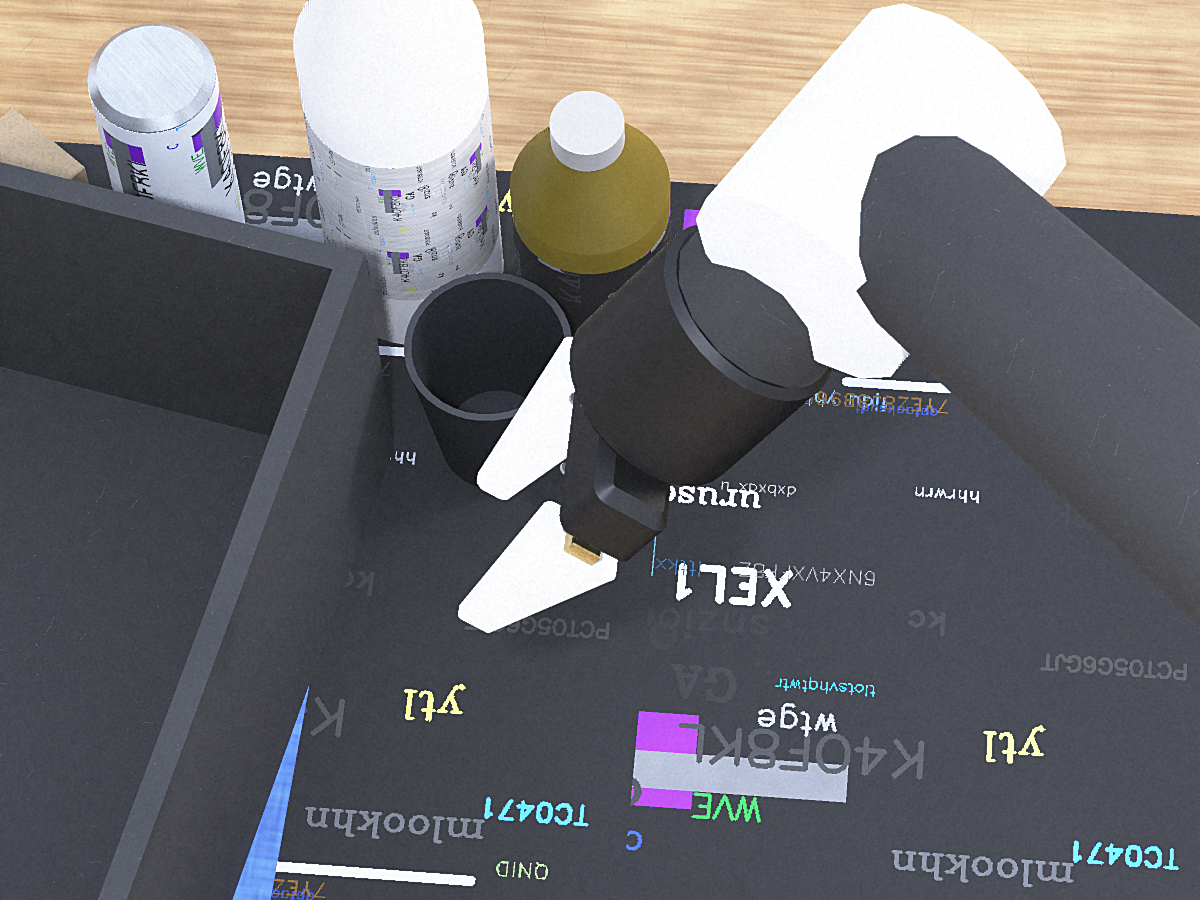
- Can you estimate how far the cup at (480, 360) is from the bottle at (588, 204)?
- I get 0.12 m.
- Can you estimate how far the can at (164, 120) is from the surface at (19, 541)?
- I get 0.20 m.
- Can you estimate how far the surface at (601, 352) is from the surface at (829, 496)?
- I get 0.37 m.
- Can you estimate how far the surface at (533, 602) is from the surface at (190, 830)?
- I get 0.20 m.
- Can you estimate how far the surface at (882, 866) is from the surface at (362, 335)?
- I get 0.30 m.
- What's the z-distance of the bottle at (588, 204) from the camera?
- That's 1.73 m.
